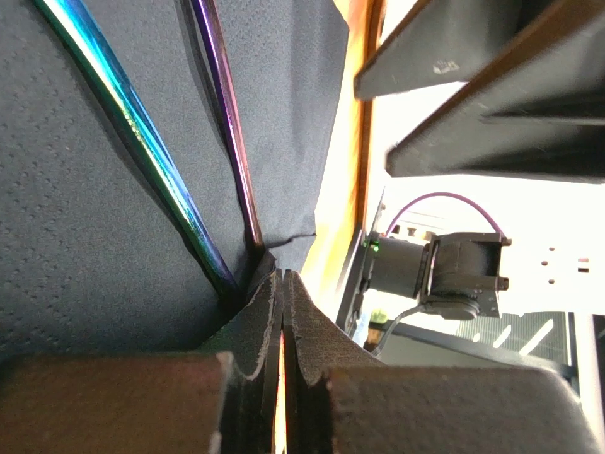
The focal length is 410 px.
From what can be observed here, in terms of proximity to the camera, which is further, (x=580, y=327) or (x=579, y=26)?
(x=580, y=327)

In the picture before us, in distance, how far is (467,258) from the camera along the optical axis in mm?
419

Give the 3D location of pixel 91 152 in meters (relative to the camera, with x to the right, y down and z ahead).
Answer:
(-0.033, -0.012, 0.063)

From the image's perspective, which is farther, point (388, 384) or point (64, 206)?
point (64, 206)

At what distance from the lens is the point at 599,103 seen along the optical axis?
14.0cm

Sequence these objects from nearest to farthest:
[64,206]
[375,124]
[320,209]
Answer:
[64,206] → [320,209] → [375,124]

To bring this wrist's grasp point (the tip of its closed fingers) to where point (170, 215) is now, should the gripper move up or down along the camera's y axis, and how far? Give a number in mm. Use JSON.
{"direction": "up", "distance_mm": 23}

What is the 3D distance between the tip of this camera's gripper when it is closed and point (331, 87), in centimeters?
9.8

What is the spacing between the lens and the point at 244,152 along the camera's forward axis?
0.375 feet

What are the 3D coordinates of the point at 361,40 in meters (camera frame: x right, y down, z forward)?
(0.033, -0.107, 0.237)

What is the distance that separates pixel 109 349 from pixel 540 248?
0.41 meters

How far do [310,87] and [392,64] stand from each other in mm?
60

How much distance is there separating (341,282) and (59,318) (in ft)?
1.10

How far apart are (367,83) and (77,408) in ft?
0.66

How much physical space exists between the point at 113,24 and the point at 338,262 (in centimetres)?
29.5

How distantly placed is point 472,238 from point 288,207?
31.7 cm

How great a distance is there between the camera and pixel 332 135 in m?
0.22

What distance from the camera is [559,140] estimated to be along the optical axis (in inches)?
6.03

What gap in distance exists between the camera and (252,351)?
0.08 m

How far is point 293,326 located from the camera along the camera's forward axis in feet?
0.30

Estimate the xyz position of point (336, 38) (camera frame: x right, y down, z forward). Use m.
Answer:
(0.014, -0.083, 0.180)

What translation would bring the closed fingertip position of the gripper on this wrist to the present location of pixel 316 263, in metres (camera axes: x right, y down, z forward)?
(0.016, 0.003, 0.106)

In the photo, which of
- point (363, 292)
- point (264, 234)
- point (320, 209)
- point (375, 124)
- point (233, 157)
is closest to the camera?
point (233, 157)

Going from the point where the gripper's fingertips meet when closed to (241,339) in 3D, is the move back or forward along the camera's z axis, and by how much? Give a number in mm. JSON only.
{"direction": "back", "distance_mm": 66}

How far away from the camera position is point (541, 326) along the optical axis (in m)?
4.19

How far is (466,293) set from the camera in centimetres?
41.3

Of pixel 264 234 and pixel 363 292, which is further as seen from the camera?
pixel 363 292
